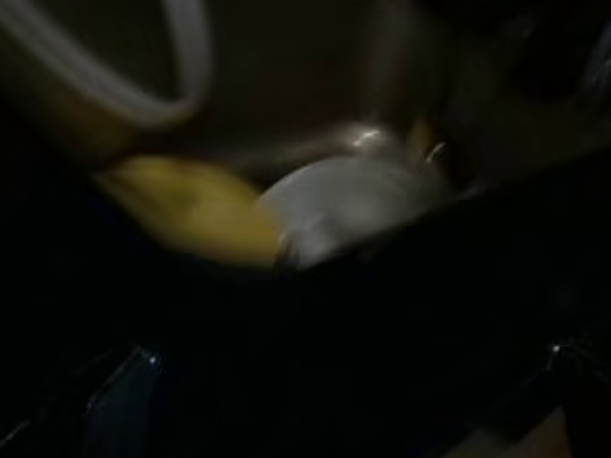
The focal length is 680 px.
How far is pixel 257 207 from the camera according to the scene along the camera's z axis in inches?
21.59

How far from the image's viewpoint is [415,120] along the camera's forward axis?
2.332 feet

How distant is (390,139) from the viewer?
729 millimetres

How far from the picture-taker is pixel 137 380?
0.100 m

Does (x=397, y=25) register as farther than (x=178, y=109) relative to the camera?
Yes

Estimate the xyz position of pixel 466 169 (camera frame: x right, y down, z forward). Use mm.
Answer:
(161, -60, 680)

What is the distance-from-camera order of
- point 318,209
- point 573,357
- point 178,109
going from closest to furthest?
point 573,357
point 178,109
point 318,209

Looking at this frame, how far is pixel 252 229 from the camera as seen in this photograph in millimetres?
534

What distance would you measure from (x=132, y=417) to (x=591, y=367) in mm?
68

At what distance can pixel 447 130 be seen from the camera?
690 mm

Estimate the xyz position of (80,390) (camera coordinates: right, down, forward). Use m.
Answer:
(-0.029, 0.021, 0.087)

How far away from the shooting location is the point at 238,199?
0.548 m

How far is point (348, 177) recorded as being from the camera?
596 mm

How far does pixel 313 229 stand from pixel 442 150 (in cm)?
19.6

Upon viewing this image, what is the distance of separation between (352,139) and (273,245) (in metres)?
0.247

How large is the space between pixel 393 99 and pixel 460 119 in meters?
0.076

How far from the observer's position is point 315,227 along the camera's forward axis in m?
0.575

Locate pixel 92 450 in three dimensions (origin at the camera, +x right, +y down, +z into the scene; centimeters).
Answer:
(-2.6, 2.7, 8.1)

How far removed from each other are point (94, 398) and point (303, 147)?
2.092 feet

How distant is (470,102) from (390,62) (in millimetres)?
94

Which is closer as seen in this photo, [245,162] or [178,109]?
[178,109]

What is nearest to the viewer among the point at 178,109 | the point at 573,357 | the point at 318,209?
the point at 573,357

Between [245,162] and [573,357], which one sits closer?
[573,357]
